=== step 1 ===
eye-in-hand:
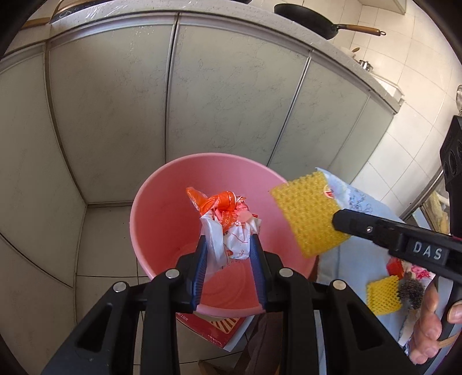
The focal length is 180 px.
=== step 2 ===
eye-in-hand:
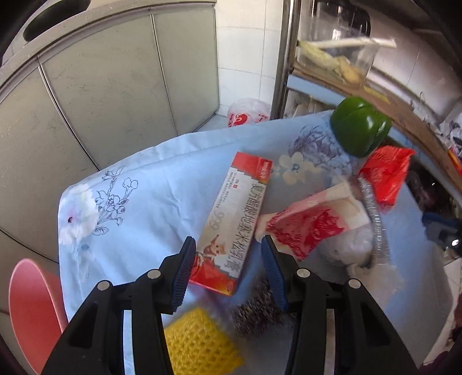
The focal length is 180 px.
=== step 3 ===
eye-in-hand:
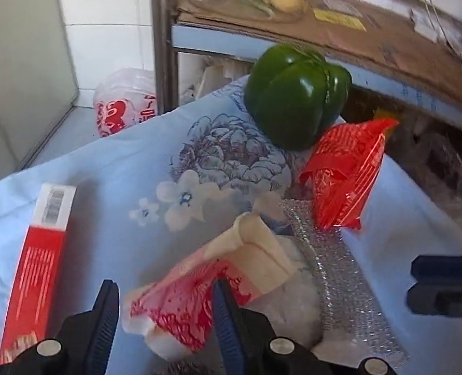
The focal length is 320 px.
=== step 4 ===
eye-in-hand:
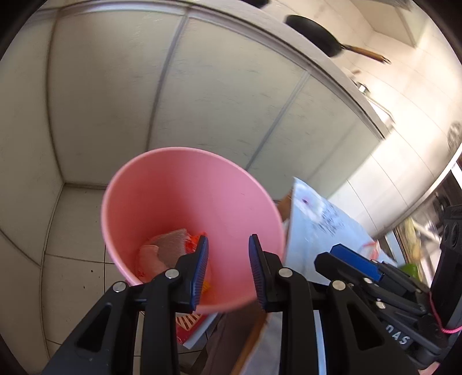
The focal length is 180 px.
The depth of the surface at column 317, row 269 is 4.7 inches.
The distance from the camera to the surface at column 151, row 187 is 9.7 inches.
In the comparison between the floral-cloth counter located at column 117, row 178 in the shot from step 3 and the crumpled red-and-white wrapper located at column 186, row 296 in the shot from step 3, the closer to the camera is the crumpled red-and-white wrapper.
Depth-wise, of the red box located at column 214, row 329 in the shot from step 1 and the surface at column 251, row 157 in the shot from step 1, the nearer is the red box located at column 214, row 329 in the shot from step 1.
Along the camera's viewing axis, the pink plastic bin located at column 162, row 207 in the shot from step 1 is 9.3 inches out.
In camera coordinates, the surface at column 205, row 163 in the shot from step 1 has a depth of 10.3 inches.
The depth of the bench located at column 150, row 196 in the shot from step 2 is 7.1 inches.
